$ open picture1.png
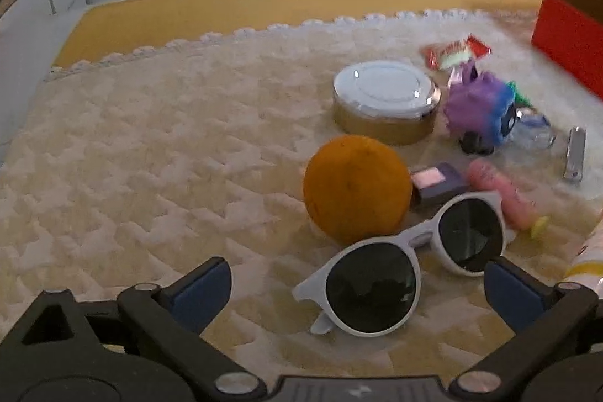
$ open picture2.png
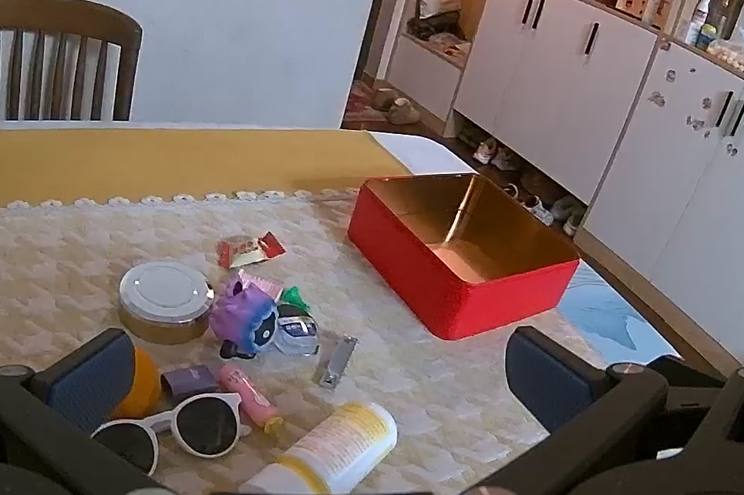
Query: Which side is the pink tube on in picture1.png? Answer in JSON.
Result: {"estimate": "right"}
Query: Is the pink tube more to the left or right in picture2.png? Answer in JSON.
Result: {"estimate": "left"}
